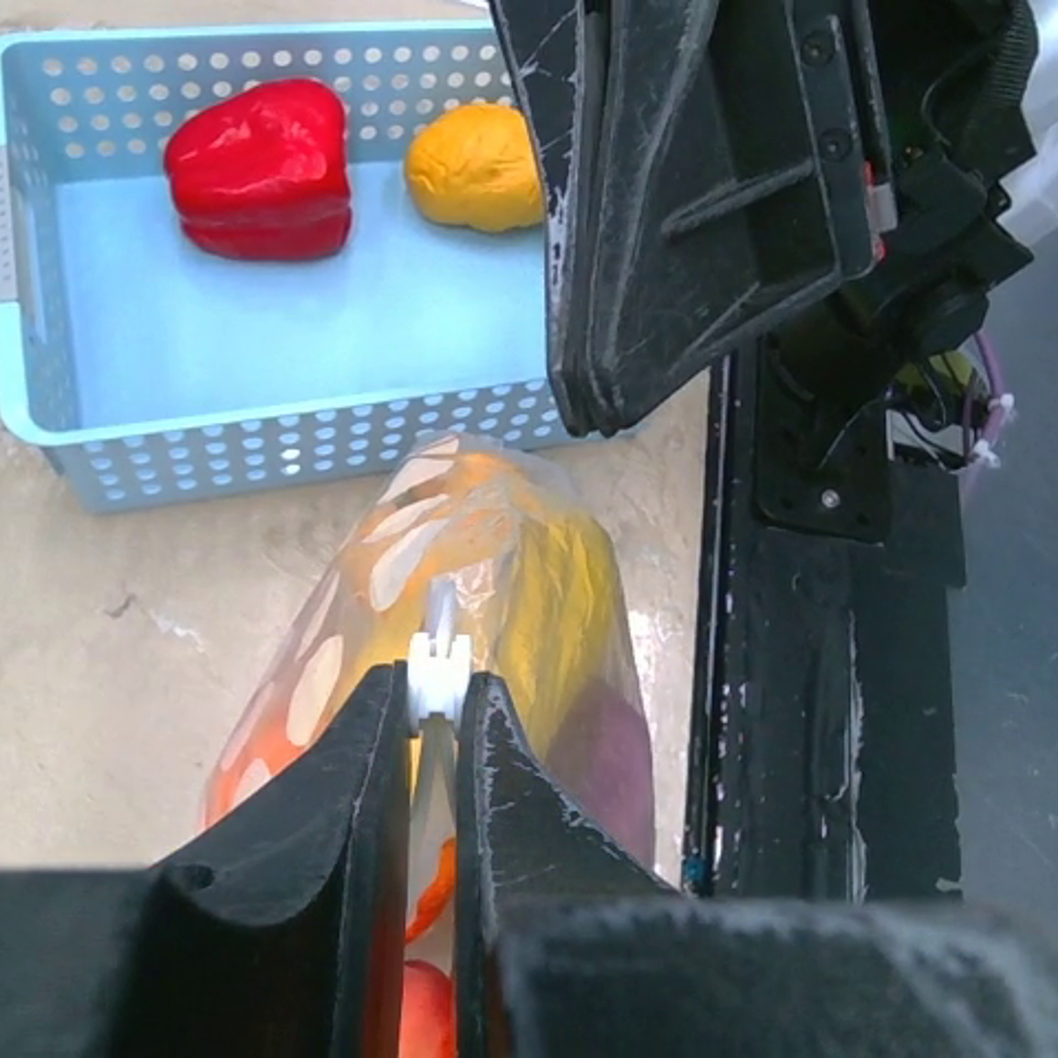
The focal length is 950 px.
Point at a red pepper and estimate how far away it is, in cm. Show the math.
Location: (258, 153)
Edge pixels: (169, 176), (345, 167)
Span in pixels = √((345 − 169)² + (176 − 167)²) = 176 px
Physical span ≈ 8.3 cm
Depth = focal length × physical span / span in pixels = 950 × 8.3 / 176 = 44.8 cm
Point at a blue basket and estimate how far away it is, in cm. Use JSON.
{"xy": [206, 375], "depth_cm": 45.6}
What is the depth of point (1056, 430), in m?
0.526
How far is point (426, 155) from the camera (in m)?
0.487
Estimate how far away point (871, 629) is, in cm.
45.4
